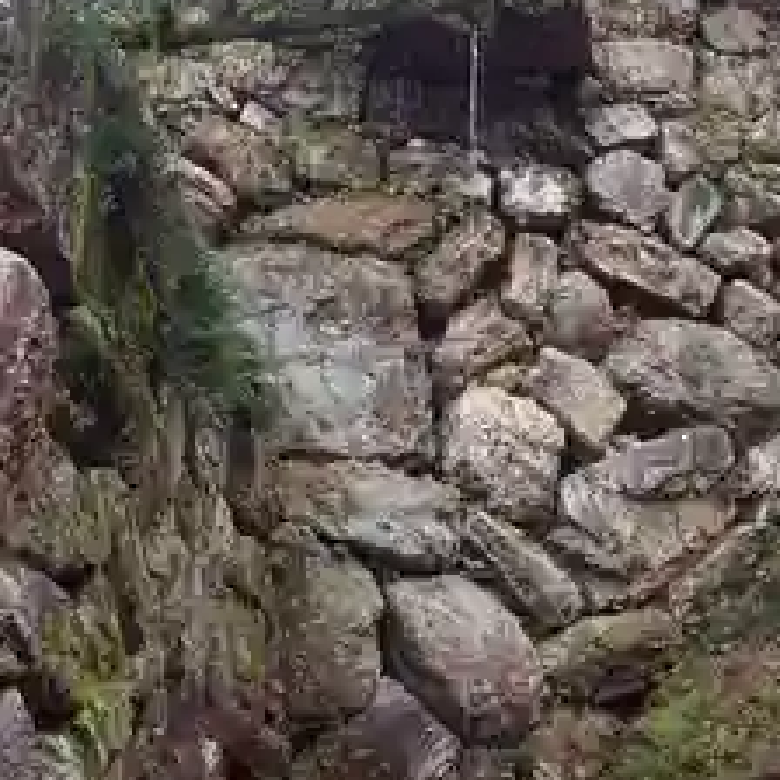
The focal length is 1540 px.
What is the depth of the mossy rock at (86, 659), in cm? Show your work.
Endpoints: (57, 589), (105, 767)
True size ≈ 36.1 cm
Size in pixels = √((105 - 57)² + (767 - 589)²) = 184 px
Distance = focal length × true size / size in pixels = 1540 × 36.1 / 184 = 302.1 cm
